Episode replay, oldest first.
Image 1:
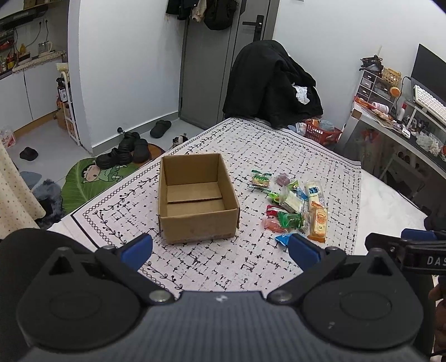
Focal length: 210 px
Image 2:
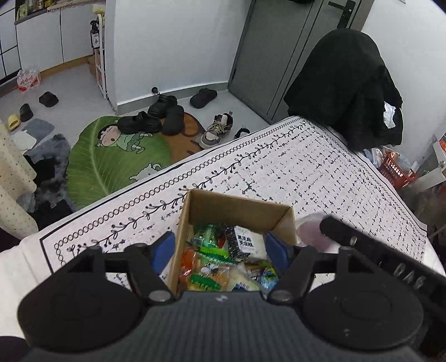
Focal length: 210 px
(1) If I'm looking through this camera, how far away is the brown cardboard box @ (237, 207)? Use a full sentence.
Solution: The brown cardboard box @ (237, 207) has a depth from the camera of 11.6 inches.
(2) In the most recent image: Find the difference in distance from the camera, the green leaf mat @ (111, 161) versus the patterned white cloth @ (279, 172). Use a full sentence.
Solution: The range offset of the green leaf mat @ (111, 161) beyond the patterned white cloth @ (279, 172) is 18.1 inches.
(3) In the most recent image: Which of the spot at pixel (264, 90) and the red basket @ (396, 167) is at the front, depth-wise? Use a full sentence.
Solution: Looking at the spot at pixel (264, 90) and the red basket @ (396, 167), the camera sits closer to the red basket @ (396, 167).
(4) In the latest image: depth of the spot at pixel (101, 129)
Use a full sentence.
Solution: The estimated depth of the spot at pixel (101, 129) from the camera is 40.7 inches.
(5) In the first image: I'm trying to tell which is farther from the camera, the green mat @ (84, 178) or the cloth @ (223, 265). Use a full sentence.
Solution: In terms of distance to the camera, between the green mat @ (84, 178) and the cloth @ (223, 265) the larger belongs to the green mat.
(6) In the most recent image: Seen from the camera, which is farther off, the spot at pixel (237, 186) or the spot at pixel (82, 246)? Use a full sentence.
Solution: Checking the spot at pixel (237, 186) against the spot at pixel (82, 246), the farther from the camera turns out to be the spot at pixel (237, 186).
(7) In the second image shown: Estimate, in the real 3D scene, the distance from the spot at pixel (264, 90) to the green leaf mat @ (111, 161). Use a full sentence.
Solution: The 3D distance between the spot at pixel (264, 90) and the green leaf mat @ (111, 161) comes to 42.9 inches.
